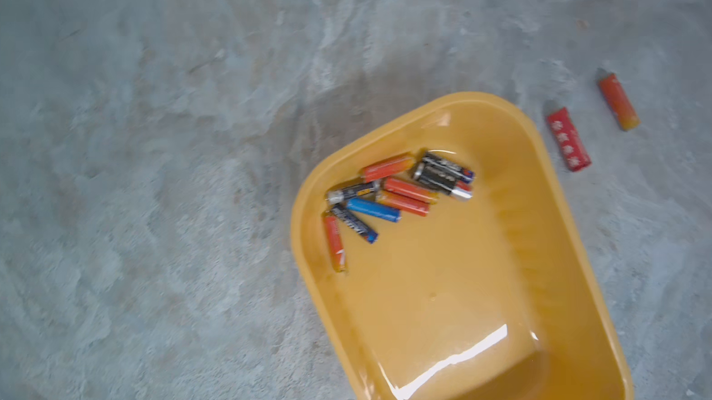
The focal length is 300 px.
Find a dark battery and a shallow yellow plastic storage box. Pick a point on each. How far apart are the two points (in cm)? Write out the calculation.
Dark battery: pixel (337, 209), depth ≈ 24.4 cm
Shallow yellow plastic storage box: pixel (464, 315), depth ≈ 25.3 cm
Gap across the image ≈ 13.3 cm
Depth gap = 25.3 - 24.4 = 0.9 cm
Total distance = sqrt(gap across the image^2 + depth gap^2) = sqrt(13.3^2 + 0.9^2) = 13.3 cm
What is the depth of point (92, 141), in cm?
24.5
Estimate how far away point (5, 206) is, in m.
0.249
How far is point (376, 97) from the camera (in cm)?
24.1
